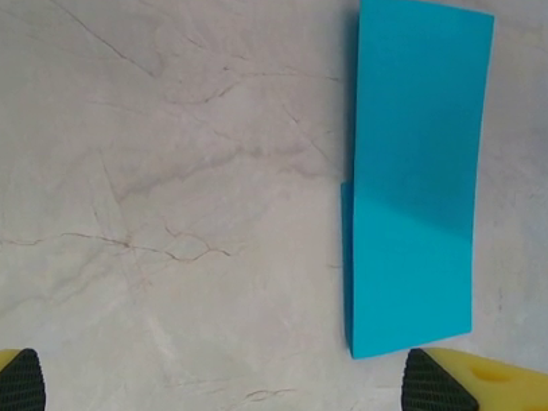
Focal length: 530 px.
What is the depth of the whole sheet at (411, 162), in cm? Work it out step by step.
Actual span ≈ 20.9 cm
Opposite edges: (397, 351), (423, 2)
Span in the image = √((423 − 397)² + (351 − 2)²) = 350 px
Distance from the camera = focal length × actual span ÷ span in the image = 530 × 20.9 ÷ 350 = 31.6 cm
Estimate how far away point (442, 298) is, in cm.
33.8
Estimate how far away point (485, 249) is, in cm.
38.5
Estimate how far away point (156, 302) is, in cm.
21.0
